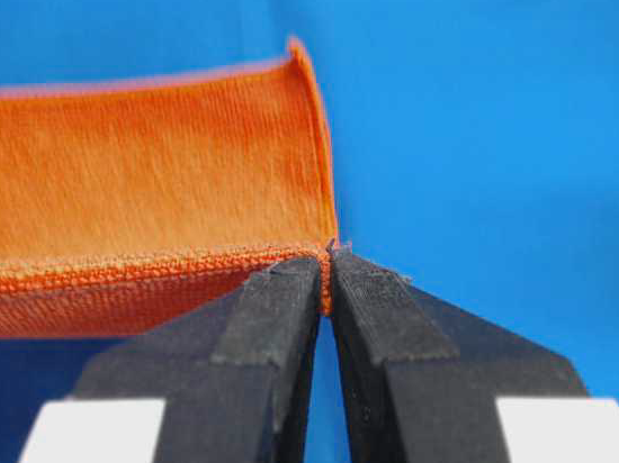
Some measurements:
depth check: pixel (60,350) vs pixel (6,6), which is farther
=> pixel (6,6)
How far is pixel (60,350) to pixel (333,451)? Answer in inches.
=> 3.5 in
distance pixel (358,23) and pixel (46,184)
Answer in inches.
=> 5.1 in
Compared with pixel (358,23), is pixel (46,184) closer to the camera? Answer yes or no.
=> yes
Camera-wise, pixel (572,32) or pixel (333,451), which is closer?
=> pixel (333,451)
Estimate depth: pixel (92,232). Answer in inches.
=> 9.2 in
